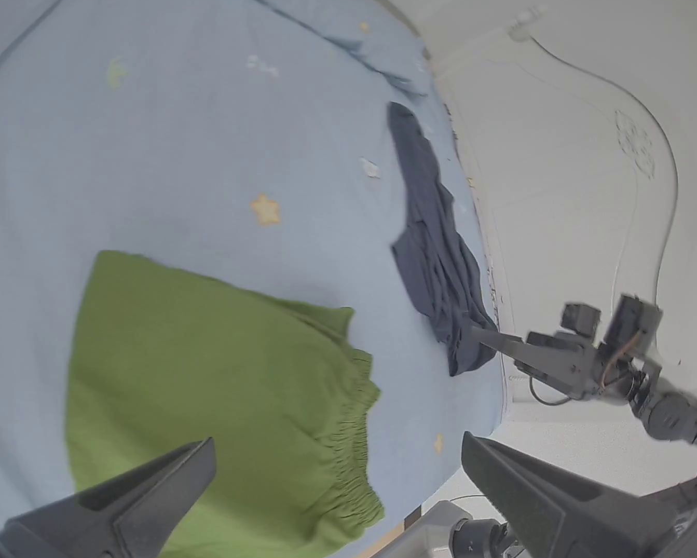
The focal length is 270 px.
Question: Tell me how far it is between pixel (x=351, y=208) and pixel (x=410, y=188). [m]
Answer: 0.196 m

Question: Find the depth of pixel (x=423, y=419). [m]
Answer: 0.388 m

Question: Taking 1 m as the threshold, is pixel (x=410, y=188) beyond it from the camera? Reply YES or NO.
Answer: NO

